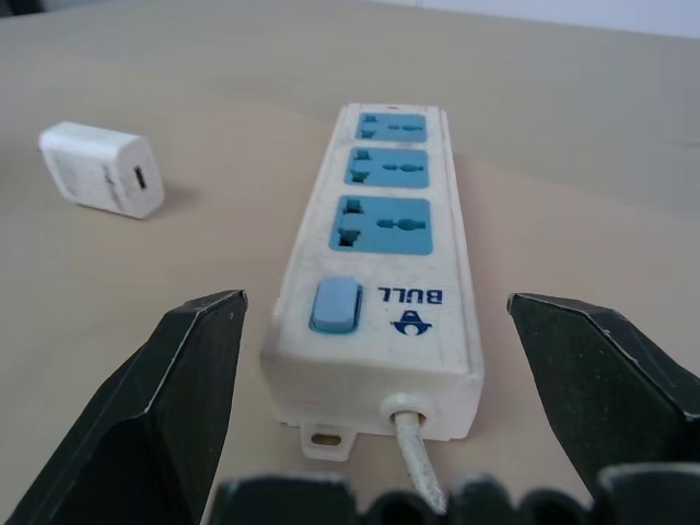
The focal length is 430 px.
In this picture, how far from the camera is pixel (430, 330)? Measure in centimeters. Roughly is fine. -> About 11 centimeters from the camera.
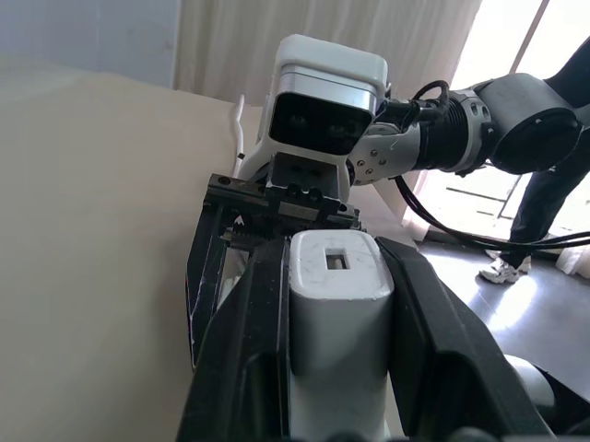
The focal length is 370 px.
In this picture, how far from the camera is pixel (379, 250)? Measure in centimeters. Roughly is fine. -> About 9 centimeters from the camera.
